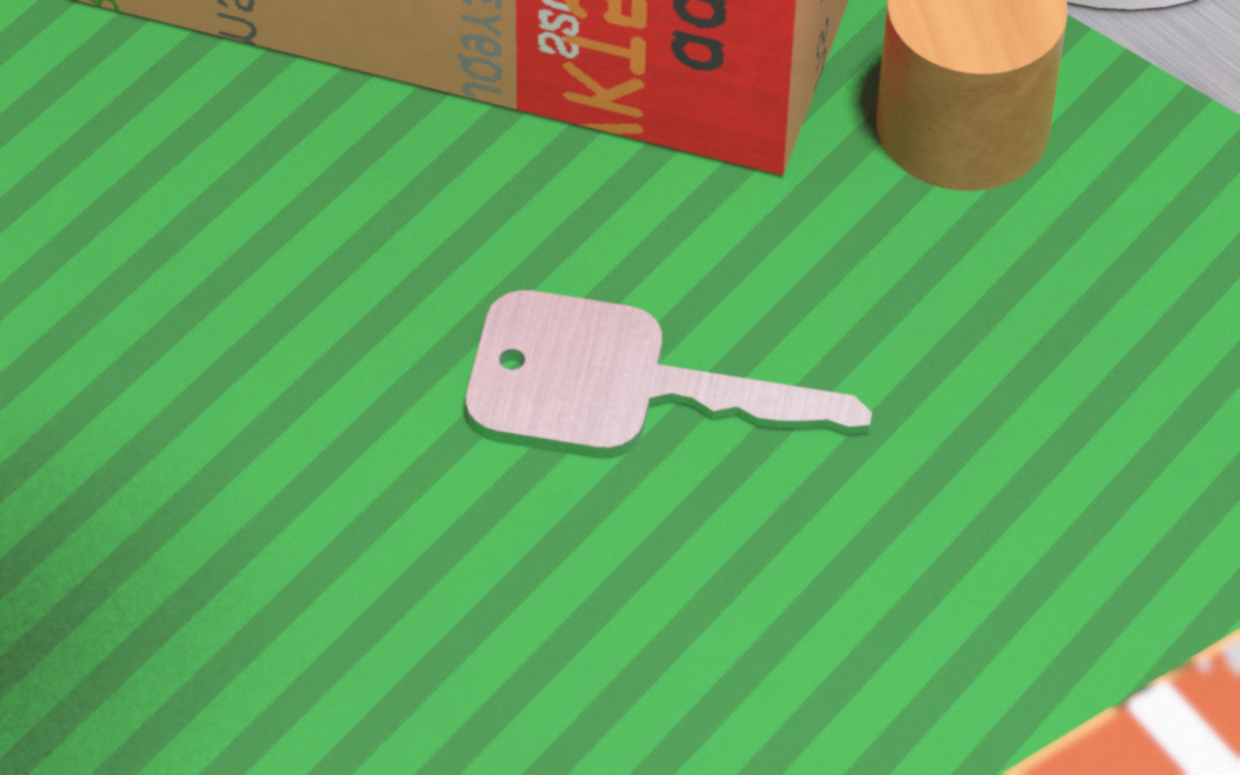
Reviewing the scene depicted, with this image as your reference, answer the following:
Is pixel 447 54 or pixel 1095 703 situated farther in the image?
pixel 447 54

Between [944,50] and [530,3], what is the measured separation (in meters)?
0.063

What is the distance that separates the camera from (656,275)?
0.672 metres

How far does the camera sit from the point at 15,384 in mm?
658

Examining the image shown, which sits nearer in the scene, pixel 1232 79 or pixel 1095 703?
pixel 1095 703

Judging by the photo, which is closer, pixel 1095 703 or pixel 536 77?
pixel 1095 703

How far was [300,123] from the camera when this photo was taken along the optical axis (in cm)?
68.9

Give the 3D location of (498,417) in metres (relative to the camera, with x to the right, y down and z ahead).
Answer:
(-0.018, 0.004, 0.652)

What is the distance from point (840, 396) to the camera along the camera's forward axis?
65.6 cm

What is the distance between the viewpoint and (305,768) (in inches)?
24.36

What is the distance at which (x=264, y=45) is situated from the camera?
0.697 metres

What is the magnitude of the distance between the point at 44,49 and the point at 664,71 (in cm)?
10.1

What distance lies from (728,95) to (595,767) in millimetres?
113

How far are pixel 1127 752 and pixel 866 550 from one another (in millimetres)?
377

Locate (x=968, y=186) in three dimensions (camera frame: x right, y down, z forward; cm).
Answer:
(5.4, -3.1, 68.3)

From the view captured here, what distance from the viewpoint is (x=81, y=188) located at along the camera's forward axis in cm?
68.1

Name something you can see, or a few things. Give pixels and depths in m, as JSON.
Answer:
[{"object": "cylinder", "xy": [969, 88], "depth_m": 0.664}]

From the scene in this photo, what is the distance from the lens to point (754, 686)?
0.628 metres
